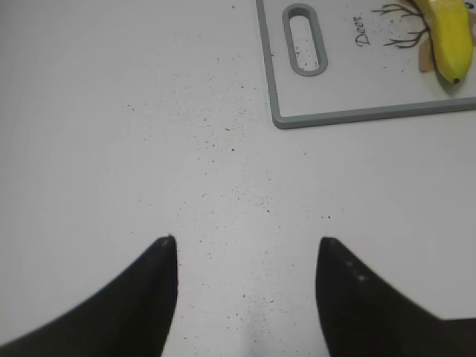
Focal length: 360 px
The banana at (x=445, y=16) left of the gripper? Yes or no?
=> no
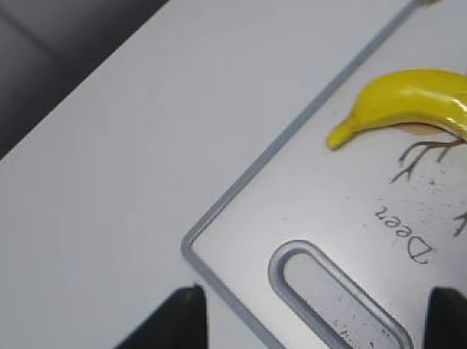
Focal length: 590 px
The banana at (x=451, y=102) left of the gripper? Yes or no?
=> no
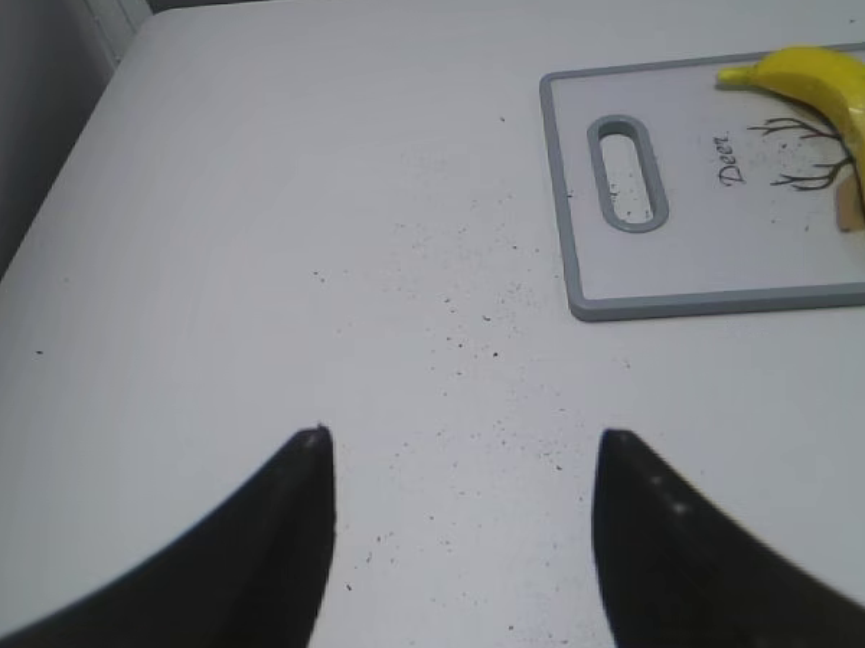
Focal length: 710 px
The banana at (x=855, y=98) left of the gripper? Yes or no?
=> no
